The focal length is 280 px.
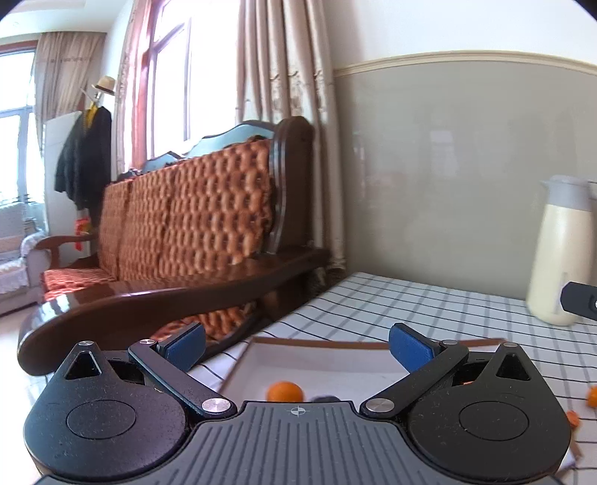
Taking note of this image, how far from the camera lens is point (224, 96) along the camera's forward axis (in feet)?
3.415

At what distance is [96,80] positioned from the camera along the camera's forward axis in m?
2.134

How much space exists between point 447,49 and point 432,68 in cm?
7.5

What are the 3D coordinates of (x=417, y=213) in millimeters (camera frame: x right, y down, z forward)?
(282, -108, 614)

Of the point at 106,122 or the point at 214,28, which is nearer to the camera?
the point at 214,28

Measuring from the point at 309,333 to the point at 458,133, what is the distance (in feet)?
1.741

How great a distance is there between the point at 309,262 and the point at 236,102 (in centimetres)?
54.9

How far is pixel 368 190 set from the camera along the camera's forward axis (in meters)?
0.676

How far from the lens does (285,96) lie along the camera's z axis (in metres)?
0.669

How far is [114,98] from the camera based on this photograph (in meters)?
1.461

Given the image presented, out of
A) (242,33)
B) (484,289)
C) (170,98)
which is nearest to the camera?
(484,289)

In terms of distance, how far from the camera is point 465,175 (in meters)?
0.521

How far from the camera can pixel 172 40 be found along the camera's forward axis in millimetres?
1261

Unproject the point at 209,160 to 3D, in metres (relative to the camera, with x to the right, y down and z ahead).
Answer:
(-0.265, -0.291, 0.761)

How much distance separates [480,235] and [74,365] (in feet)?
2.211

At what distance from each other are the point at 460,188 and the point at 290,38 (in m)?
0.607

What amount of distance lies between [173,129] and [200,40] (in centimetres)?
54.7

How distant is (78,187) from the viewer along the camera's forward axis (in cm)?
149.2

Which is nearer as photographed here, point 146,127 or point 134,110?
point 134,110

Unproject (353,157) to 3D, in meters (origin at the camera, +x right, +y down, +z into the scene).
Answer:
(0.141, -0.262, 0.680)

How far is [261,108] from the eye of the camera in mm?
710

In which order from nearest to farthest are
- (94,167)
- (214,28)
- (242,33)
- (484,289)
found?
(484,289) → (242,33) → (214,28) → (94,167)
